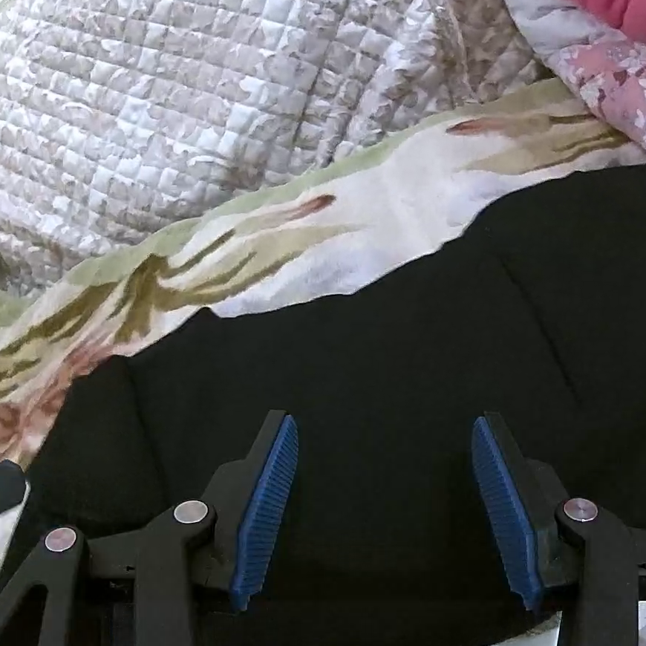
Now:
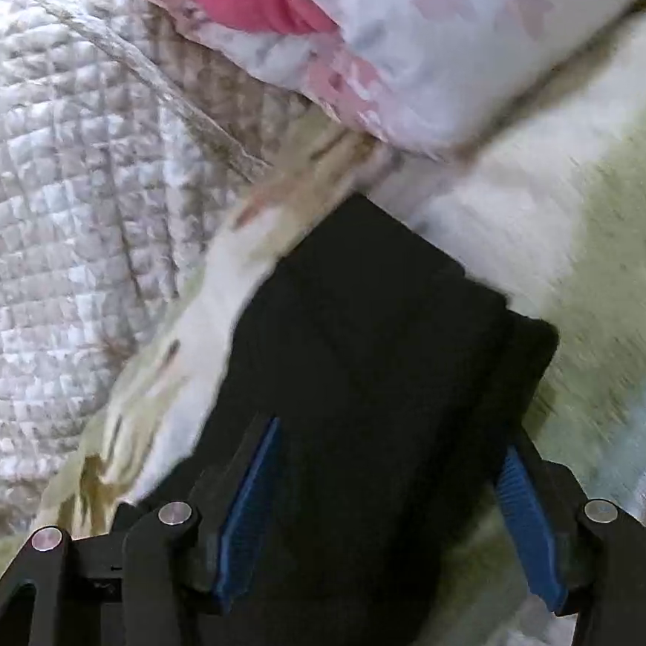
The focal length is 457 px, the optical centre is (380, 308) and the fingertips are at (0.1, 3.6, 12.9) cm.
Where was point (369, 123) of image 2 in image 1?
[641, 123]
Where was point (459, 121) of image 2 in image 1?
out of view
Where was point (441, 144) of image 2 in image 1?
out of view
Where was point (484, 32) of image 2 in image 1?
out of view
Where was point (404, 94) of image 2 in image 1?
out of view
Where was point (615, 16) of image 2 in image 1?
out of view
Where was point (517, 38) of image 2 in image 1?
out of view
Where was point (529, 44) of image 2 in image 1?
out of view
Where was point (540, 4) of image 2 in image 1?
out of view
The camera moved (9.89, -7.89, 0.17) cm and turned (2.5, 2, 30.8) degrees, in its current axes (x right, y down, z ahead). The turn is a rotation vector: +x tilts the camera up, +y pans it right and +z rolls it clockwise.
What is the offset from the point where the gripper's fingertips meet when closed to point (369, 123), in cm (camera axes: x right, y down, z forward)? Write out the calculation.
In image 1: (641, 123)
Lens distortion: too large to triangulate
Estimated depth ≈ 29.0 cm
Right of the camera ≈ -0.8 cm
Down from the camera ≈ -12.5 cm
From the fingertips = (right, down, depth) - fingertips = (-0.8, -12.5, 29.0) - (0.1, 3.6, 12.9) = (-0.9, -16.1, 16.1) cm
Between the fingers? no
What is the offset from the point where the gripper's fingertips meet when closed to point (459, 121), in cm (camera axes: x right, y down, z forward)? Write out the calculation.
In image 1: out of view, so can't triangulate
Estimated depth ≈ 19.8 cm
Right of the camera ≈ 3.6 cm
Down from the camera ≈ -8.7 cm
From the fingertips = (right, down, depth) - fingertips = (3.6, -8.7, 19.8) - (0.1, 3.6, 12.9) = (3.5, -12.3, 6.9) cm
Between the fingers? no
